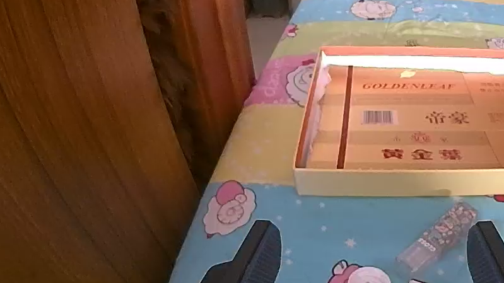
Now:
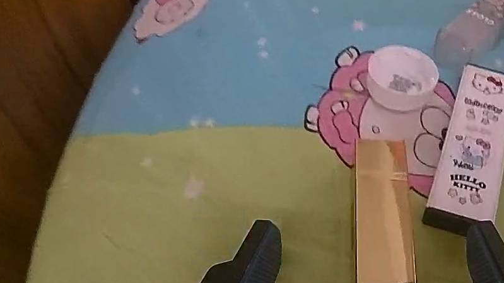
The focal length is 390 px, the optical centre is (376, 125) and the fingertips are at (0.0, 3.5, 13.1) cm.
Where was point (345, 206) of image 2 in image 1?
out of view
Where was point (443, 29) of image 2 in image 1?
[398, 256]
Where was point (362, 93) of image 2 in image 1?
out of view
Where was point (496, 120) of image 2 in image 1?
out of view
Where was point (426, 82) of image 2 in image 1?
out of view
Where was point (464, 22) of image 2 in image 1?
[415, 250]
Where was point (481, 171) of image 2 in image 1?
out of view
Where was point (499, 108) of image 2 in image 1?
out of view
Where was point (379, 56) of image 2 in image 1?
[357, 273]
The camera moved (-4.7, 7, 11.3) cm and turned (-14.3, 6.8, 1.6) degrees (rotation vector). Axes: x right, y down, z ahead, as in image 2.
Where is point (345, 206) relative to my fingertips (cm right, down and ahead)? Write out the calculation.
Match in image 1: out of view, so can't triangulate
Depth ≈ 13.6 cm
Right of the camera = (x - centre x) × depth / focal length = (345 - 376) × 13.6 / 390 = -1.1 cm
Down from the camera = (y - centre y) × depth / focal length = (206 - 125) × 13.6 / 390 = 2.8 cm
Offset = (right, down, depth) - fingertips = (-1.1, 2.8, 13.6) - (0.0, 3.5, 13.1) = (-1.1, -0.7, 0.5) cm
Between the fingers? maybe
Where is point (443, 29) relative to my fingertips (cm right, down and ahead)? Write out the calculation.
Match in image 1: (398, 256)
Lens distortion: too large to triangulate
Depth ≈ 17.6 cm
Right of the camera ≈ 3.1 cm
Down from the camera ≈ -4.5 cm
Offset = (right, down, depth) - fingertips = (3.1, -4.5, 17.6) - (0.0, 3.5, 13.1) = (3.1, -8.0, 4.5) cm
Between the fingers? no
